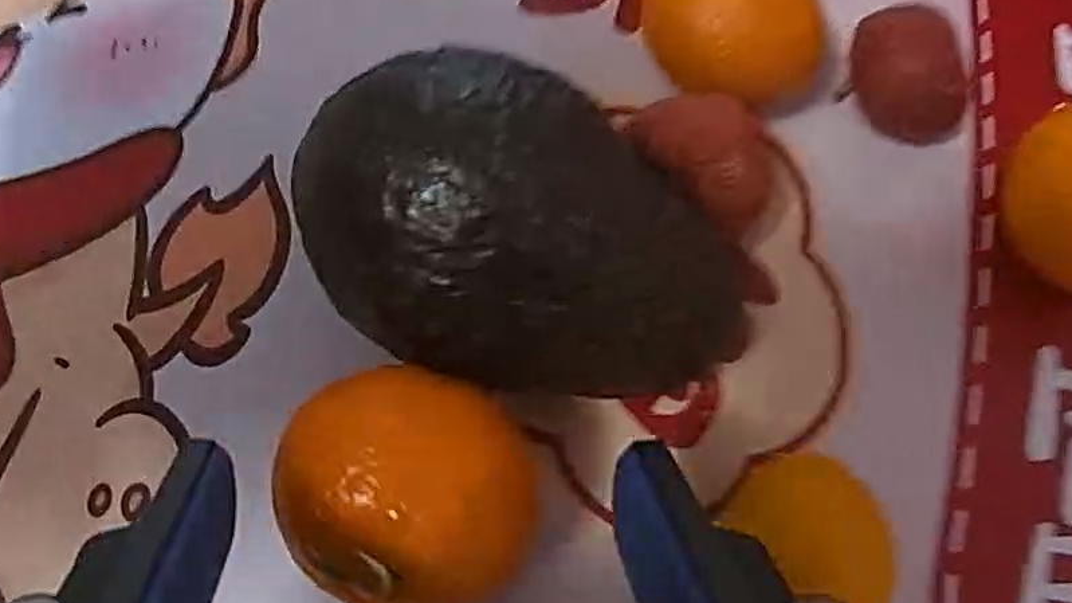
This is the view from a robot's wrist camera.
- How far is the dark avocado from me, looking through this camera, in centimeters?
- Estimated at 12.4 cm.
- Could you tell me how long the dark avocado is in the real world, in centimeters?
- That's around 7.3 cm.
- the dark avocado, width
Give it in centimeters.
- About 5.1 cm across.
